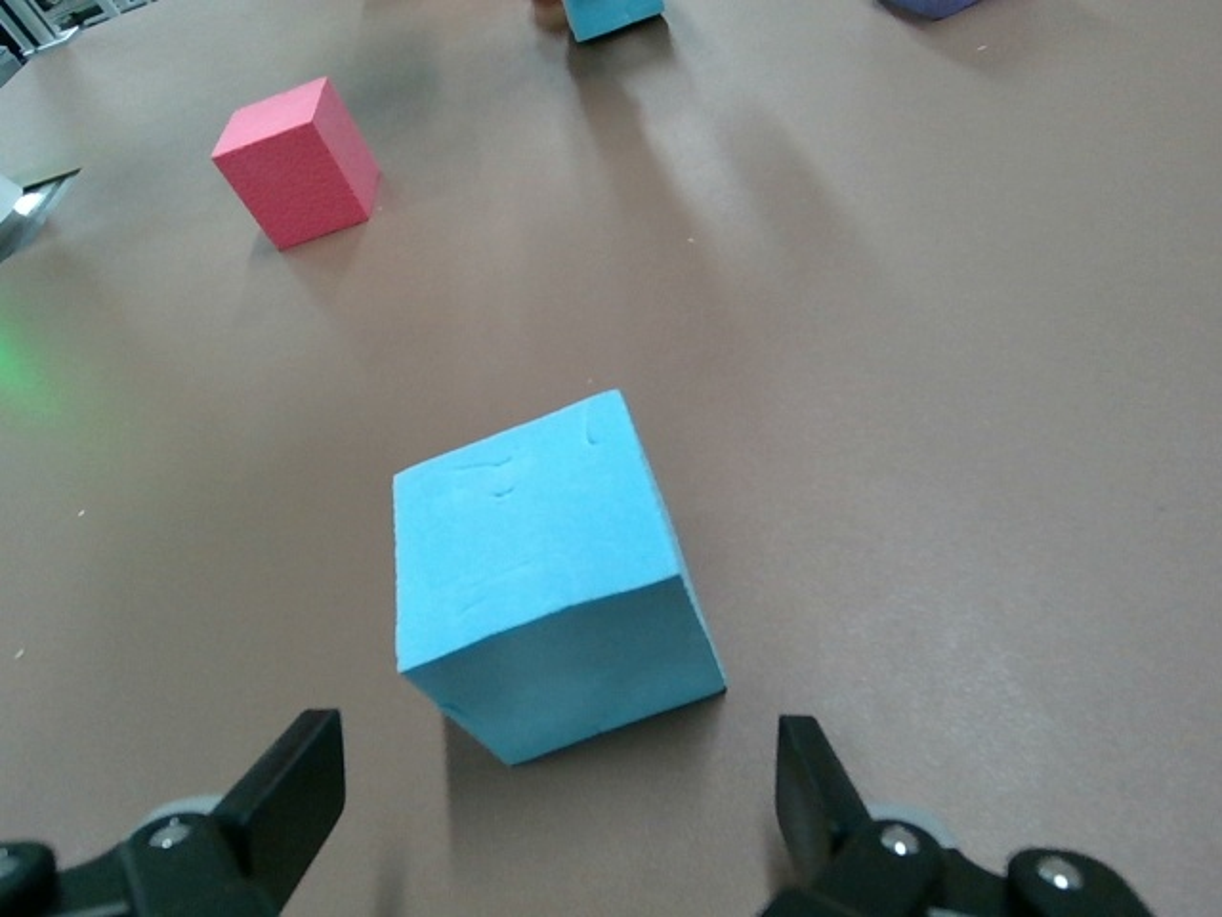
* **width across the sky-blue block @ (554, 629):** 6.4 cm
